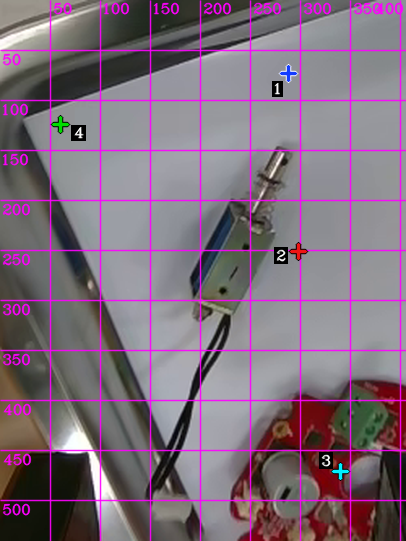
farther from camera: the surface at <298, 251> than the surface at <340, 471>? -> No
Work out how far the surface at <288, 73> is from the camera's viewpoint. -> ~17.8 cm
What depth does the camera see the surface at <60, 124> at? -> ~17.6 cm
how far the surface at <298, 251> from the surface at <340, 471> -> ~8.8 cm
